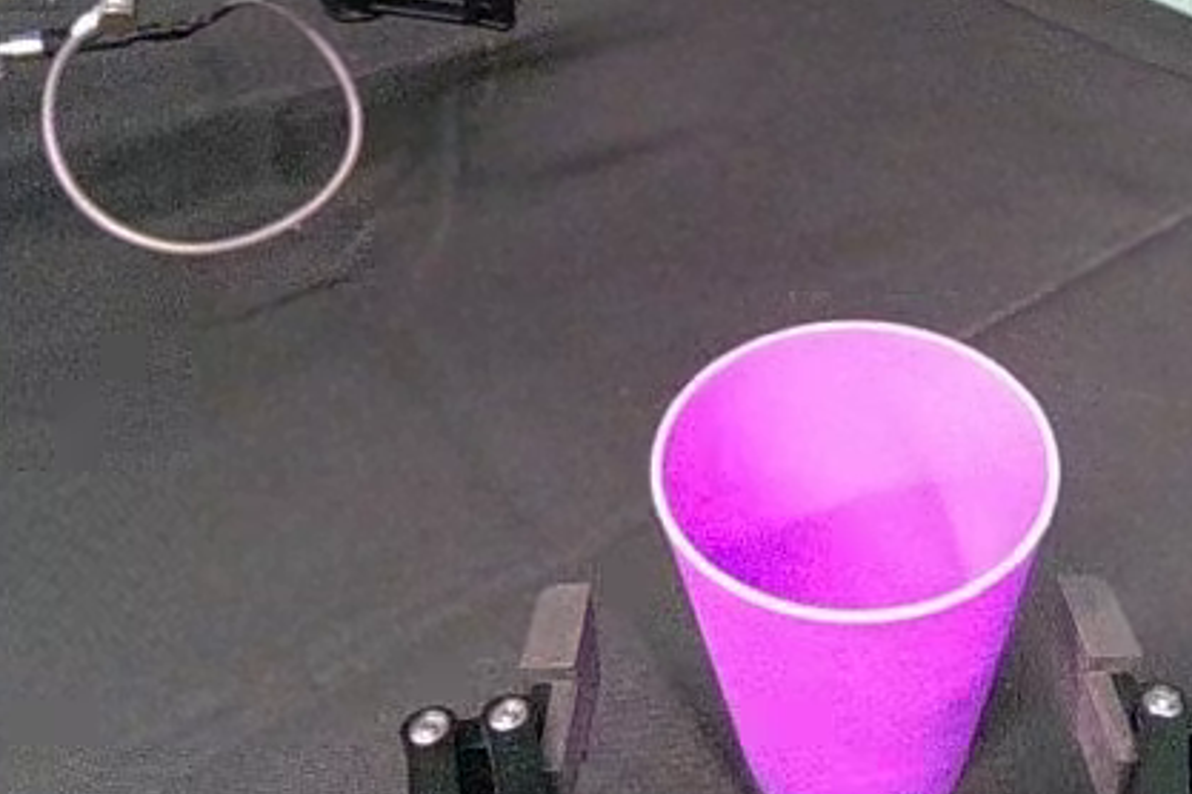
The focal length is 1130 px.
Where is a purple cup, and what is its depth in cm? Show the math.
Pixel: (850, 472)
Endpoints: (751, 769), (906, 327)
Size in pixels = sqrt((906 - 751)**2 + (769 - 327)**2) = 468 px
Physical size ~ 8.7 cm
Distance = focal length * physical size / size in pixels = 1130 * 8.7 / 468 = 21.0 cm
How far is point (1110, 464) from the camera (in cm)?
28.0
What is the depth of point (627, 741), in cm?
22.9
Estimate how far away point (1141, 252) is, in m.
0.35
